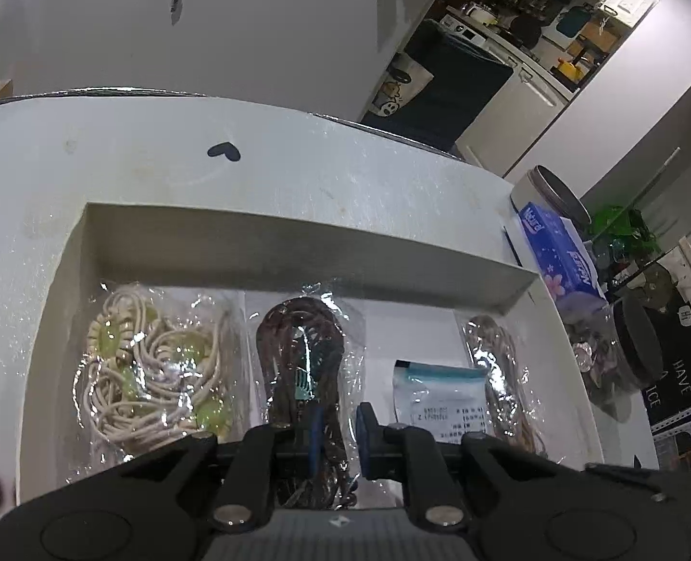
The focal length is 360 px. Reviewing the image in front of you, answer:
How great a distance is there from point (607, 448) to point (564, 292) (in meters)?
0.17

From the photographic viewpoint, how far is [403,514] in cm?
5.7

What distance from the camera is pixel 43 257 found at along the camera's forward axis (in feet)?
0.54

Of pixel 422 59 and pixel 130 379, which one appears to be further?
pixel 422 59

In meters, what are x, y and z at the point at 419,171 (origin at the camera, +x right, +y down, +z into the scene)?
(0.082, -0.123, 0.382)

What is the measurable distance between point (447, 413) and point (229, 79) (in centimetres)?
97.3

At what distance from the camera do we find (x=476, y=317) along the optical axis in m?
0.27

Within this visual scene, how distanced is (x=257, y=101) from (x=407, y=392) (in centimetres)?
96.6

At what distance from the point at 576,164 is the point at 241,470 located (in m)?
1.83

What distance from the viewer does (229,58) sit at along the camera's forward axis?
78.0cm

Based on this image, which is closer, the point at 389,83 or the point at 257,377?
the point at 257,377

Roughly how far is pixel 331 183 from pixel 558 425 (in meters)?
0.27

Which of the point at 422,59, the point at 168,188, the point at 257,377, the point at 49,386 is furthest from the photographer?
the point at 422,59

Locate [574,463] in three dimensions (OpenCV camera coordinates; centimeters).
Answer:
(17.6, 13.2, 20.4)

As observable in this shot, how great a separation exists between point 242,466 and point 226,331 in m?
0.10

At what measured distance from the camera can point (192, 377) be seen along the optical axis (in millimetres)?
134

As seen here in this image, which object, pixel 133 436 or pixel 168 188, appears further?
pixel 168 188

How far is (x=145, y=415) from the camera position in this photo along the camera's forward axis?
118mm

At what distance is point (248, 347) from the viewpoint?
0.19 m

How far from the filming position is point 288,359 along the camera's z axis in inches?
7.02

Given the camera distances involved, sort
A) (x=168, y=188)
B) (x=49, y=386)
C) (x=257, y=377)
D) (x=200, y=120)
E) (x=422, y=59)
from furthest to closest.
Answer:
(x=422, y=59)
(x=200, y=120)
(x=168, y=188)
(x=257, y=377)
(x=49, y=386)

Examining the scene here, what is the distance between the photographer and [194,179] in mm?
246

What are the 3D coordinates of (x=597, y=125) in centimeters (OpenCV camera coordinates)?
(116.2, -76.9, 125.2)
